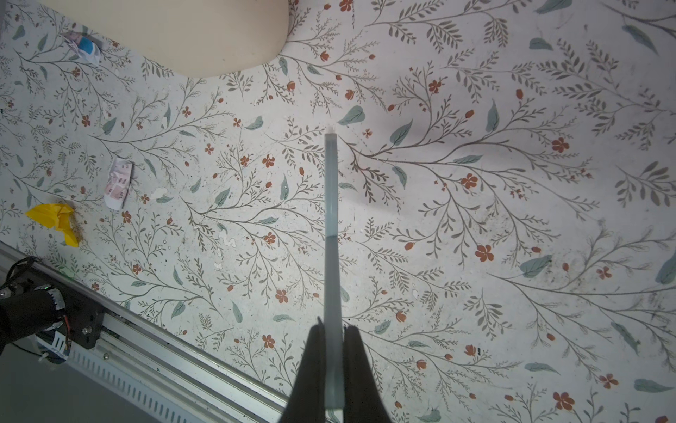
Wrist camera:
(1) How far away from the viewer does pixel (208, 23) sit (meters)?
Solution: 0.217 meters
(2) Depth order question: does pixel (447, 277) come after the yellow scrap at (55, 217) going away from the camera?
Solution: no
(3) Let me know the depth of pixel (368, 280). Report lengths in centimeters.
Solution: 29.0 centimeters
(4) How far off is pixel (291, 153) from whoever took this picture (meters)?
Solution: 0.306 meters
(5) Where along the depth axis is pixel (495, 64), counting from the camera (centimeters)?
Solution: 25.2 centimeters
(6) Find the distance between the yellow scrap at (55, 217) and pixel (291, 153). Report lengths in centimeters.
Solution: 40.5 centimeters
